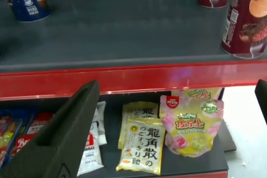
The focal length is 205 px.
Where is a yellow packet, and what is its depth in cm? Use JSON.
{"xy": [142, 145], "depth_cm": 66.9}
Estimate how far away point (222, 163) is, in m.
0.657
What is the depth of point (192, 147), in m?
0.642
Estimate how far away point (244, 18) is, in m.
0.274
